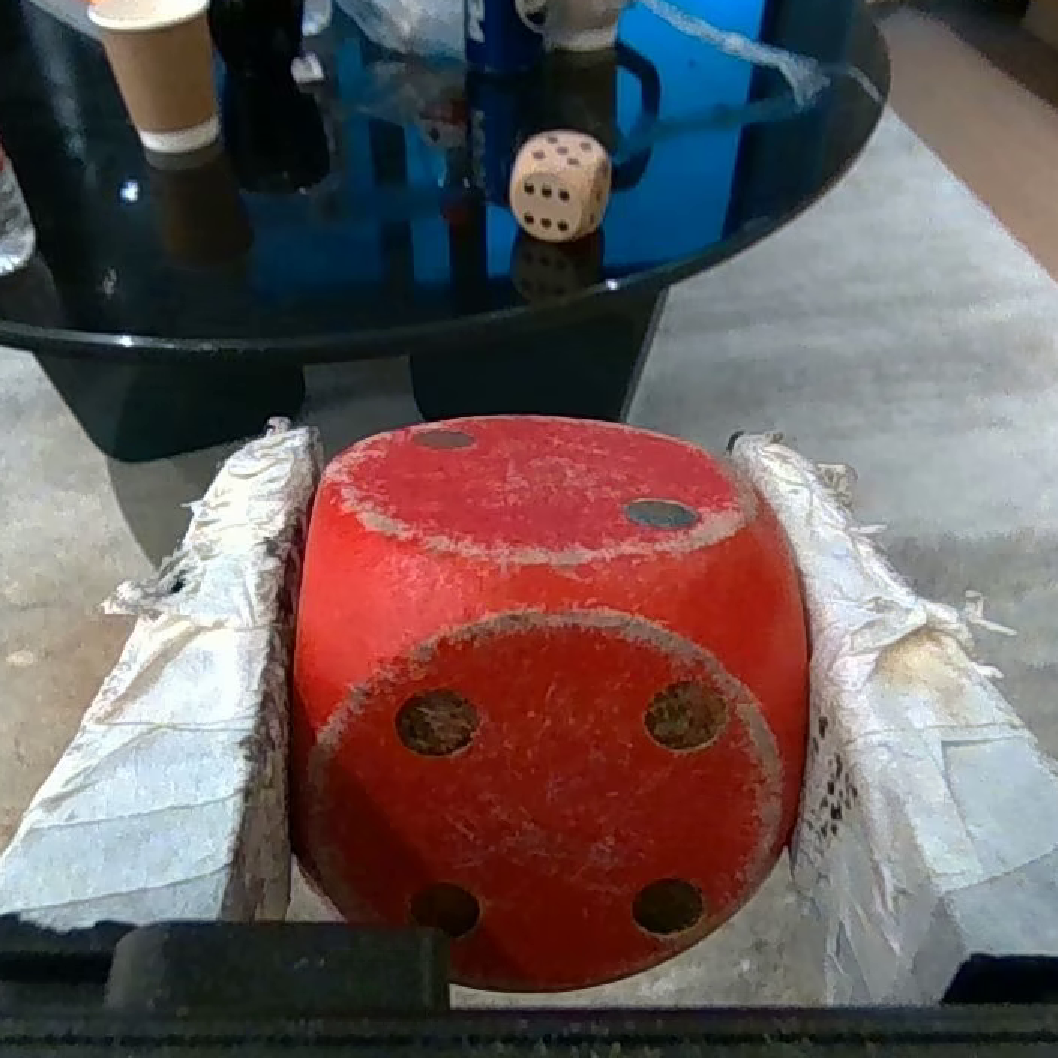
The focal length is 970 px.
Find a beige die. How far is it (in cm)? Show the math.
Pixel: (562, 170)
Endpoints: (560, 131), (560, 240)
Apparent size = 240 − 131 = 109 px
True size ≈ 6.6 cm
Distance = focal length × true size ÷ apparent size = 970 × 6.6 ÷ 109 = 58.7 cm
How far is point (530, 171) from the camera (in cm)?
57.9
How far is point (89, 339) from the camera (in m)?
0.559
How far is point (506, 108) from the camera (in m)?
0.740
